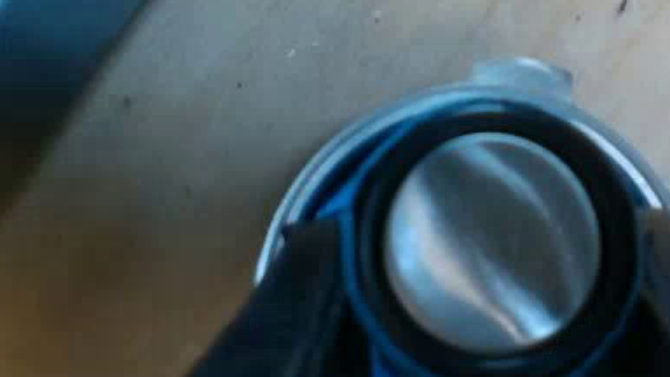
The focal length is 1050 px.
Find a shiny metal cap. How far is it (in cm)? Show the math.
Pixel: (492, 241)
Endpoints: (414, 166), (568, 320)
Size in pixels = √((568 - 414)² + (320 - 166)²) = 218 px
Real size ≈ 1.8 cm
Depth = focal length · real size / size in pixels = 1050 · 1.8 / 218 = 8.7 cm
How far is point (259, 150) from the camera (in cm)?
15.9
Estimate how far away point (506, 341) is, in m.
0.086
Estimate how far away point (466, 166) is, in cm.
9.1
